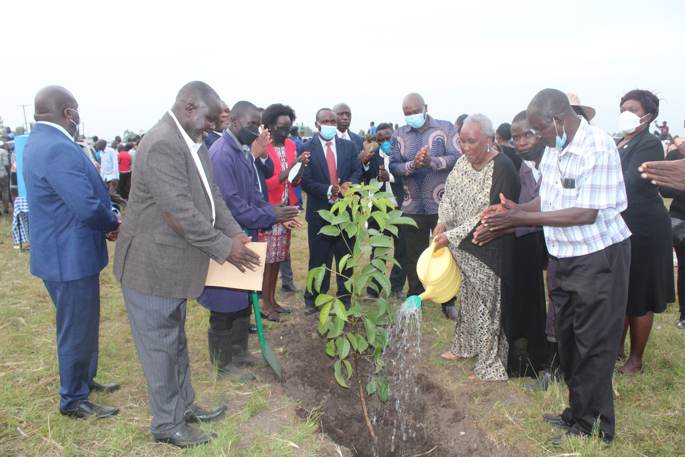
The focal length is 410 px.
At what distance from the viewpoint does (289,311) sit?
4684 millimetres

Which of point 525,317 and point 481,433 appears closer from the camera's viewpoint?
point 481,433

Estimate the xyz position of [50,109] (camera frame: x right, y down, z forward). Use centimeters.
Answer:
(-187, -76, 265)

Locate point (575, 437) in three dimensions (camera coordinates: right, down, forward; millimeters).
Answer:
(1382, 1234, 2453)

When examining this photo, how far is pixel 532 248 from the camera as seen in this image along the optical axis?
127 inches

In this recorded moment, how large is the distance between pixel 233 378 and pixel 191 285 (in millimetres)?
1193

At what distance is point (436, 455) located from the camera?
2736mm

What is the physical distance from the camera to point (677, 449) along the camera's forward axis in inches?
96.3

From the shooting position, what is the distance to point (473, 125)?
3.09 metres

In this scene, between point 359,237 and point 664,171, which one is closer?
point 664,171

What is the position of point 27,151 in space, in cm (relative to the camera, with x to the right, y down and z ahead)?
(-198, -48, 260)

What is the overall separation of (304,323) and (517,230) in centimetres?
234

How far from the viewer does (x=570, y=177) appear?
92.9 inches

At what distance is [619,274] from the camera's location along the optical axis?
7.66 ft

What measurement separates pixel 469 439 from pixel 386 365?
40.6 inches

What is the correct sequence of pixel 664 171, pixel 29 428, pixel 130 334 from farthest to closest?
pixel 130 334 > pixel 29 428 > pixel 664 171

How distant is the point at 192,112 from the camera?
2373 millimetres

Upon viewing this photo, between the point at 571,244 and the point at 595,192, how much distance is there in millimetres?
329

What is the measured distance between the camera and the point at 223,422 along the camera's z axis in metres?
2.73

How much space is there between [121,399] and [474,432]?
8.32 ft

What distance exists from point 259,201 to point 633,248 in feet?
9.78

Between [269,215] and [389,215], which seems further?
[269,215]

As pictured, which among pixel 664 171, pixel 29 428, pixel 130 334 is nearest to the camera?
pixel 664 171
